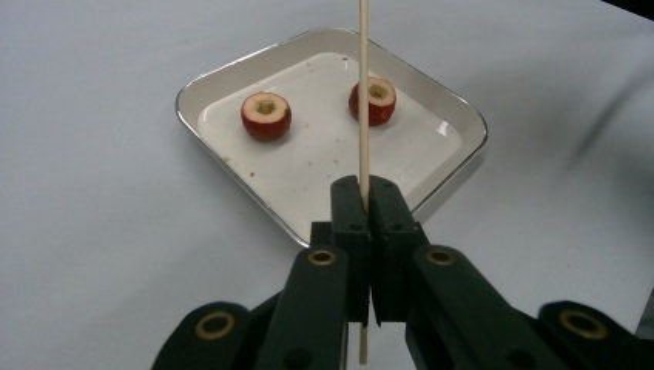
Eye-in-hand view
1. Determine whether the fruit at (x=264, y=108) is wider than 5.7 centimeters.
nope
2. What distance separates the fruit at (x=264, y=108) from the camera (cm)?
20.2 centimeters
